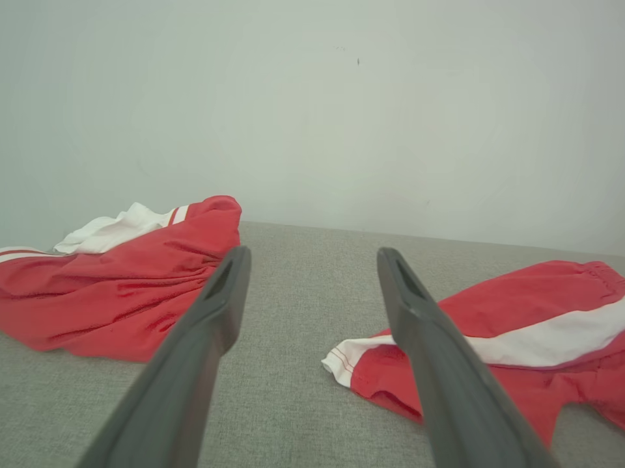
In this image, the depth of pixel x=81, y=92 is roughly 570 millimetres.
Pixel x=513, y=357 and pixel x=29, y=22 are 856 millimetres apart.
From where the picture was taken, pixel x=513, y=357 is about 252 millimetres away.
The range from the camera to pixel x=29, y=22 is 523 millimetres.
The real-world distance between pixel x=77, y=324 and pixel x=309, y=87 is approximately 510 millimetres.
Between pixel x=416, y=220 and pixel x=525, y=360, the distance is 445 millimetres.
